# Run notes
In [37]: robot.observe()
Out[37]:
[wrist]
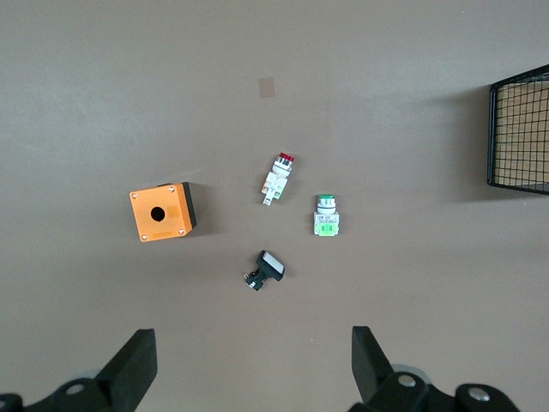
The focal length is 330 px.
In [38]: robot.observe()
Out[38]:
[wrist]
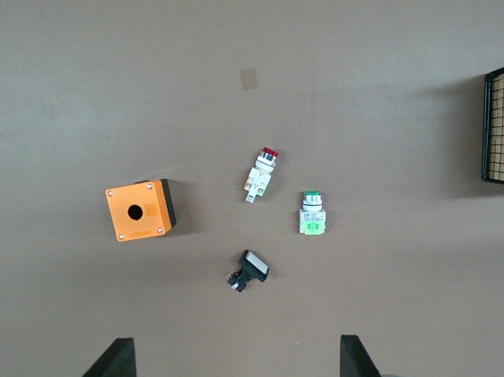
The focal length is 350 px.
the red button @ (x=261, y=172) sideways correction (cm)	0.9 right
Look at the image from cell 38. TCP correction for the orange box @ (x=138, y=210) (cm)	16.7 left, then 3.6 up
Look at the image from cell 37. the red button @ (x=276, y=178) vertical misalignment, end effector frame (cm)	7.9 up
